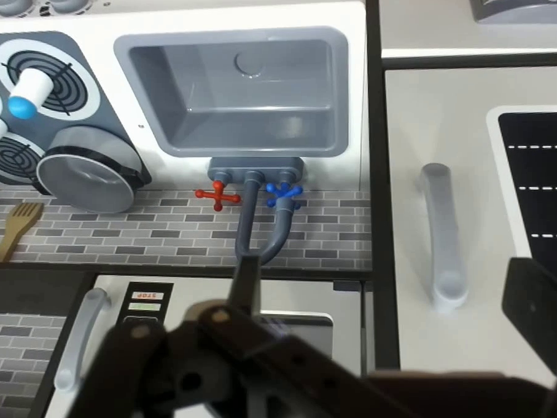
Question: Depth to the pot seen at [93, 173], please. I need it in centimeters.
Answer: 60.2 centimeters

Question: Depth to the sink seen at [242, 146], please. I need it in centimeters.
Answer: 59.8 centimeters

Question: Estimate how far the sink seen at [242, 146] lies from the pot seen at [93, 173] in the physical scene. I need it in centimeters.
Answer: 20.4 centimeters

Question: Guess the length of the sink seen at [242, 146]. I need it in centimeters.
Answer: 25.7 centimeters

